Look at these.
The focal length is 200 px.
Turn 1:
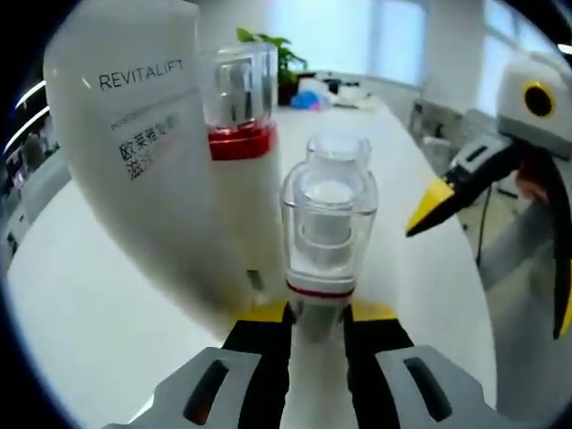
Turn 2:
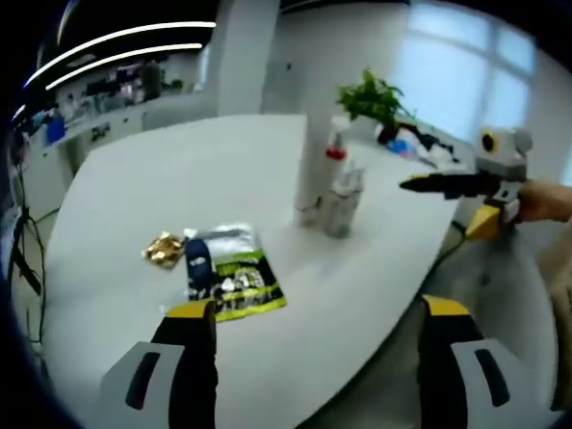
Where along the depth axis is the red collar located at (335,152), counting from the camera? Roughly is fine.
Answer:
30 cm.
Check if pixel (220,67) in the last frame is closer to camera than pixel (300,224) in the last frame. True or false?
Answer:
False.
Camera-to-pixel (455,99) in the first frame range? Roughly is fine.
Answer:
130 cm.
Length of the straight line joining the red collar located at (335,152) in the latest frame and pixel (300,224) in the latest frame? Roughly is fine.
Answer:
13 cm.
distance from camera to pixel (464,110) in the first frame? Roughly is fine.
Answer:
132 cm.
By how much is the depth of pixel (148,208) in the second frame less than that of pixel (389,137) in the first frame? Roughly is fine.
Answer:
12 cm.
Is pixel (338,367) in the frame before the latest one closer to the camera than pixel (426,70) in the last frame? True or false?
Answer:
True.
